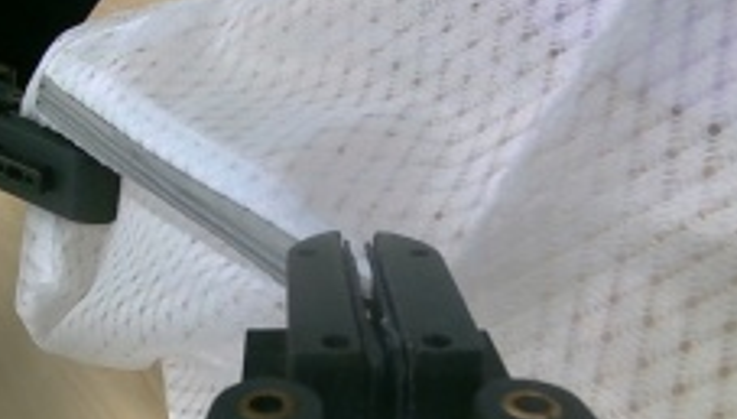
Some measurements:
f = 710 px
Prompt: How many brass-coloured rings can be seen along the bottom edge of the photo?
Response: Two

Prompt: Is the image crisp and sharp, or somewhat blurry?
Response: Somewhat blurry

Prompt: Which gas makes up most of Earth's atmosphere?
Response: Nitrogen

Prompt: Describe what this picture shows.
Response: A black gripper is closed at the edge of a white, perforated mesh fabric with a grey zipper-like strip, while another black device touches the fabric at the left.

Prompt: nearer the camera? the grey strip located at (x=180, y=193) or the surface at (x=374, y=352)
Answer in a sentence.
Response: Between the surface at (x=374, y=352) and the grey strip located at (x=180, y=193), the nearer to the camera turns out to be the surface at (x=374, y=352).

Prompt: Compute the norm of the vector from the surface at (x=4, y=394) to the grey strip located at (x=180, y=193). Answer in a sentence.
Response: The 3D distance between the surface at (x=4, y=394) and the grey strip located at (x=180, y=193) comes to 195 mm.

